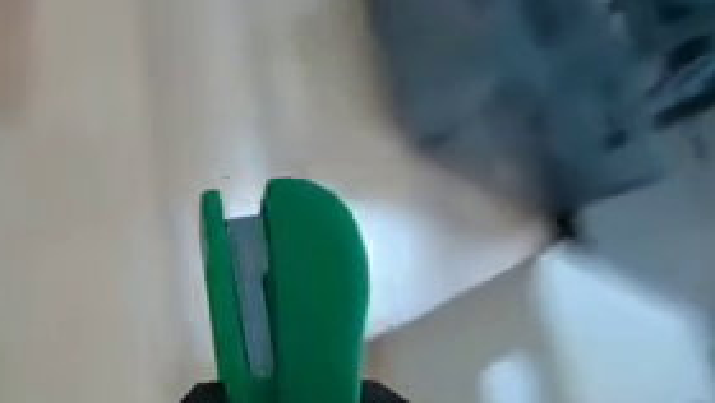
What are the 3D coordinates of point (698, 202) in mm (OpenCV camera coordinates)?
(1556, 21, 4167)

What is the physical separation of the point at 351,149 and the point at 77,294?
193mm

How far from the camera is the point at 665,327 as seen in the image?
1.434 feet

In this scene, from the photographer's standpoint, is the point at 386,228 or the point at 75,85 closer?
the point at 75,85

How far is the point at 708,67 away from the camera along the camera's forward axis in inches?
155.86

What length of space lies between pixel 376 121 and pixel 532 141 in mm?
97

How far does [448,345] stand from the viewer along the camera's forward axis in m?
0.322

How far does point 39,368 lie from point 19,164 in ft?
0.206

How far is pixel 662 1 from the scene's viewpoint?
391.5cm

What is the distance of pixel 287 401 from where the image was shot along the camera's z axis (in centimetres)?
9.2

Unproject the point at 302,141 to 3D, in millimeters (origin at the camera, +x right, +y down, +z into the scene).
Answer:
(-25, -26, 373)

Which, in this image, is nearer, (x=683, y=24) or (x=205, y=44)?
(x=205, y=44)

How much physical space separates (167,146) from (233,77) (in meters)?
0.064

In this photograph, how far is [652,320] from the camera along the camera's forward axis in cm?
42.6

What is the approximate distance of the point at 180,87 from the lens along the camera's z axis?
1.040ft

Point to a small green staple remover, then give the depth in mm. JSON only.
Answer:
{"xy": [284, 337], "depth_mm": 94}

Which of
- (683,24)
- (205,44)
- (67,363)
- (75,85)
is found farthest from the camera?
(683,24)

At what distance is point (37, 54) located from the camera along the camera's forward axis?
0.860 ft
